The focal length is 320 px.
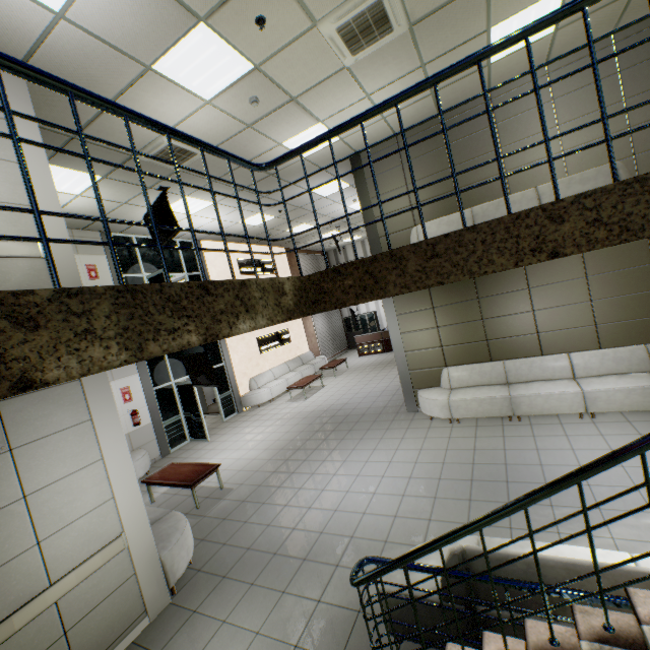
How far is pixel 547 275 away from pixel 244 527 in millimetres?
7570

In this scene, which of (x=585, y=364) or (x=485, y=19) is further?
(x=585, y=364)

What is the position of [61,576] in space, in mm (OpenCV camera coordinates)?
(-2710, 2585, 3342)

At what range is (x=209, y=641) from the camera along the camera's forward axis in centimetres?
353

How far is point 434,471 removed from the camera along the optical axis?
5.67m

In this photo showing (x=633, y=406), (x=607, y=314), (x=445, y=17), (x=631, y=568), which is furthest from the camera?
(x=607, y=314)

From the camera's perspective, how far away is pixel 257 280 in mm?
1950

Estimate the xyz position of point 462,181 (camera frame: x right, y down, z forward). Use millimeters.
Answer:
(3062, -3197, 7230)

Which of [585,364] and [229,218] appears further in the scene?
[229,218]

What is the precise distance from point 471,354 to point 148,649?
740 centimetres

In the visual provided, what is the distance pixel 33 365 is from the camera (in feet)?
3.16

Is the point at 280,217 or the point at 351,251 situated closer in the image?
the point at 280,217

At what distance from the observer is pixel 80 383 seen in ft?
12.5

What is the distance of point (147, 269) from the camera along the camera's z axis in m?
10.4

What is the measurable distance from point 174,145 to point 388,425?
7.54 meters

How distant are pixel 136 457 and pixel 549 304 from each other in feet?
34.1

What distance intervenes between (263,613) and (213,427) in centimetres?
848

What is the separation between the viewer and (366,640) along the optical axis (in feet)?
10.4

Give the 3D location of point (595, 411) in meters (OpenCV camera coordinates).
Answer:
(5.08, 1.63, 6.10)

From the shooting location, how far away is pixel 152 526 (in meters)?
4.90

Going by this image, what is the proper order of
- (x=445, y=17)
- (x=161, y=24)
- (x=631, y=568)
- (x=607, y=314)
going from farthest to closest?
(x=607, y=314)
(x=445, y=17)
(x=161, y=24)
(x=631, y=568)

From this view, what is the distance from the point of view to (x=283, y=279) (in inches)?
86.5

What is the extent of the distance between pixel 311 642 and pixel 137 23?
22.5 ft
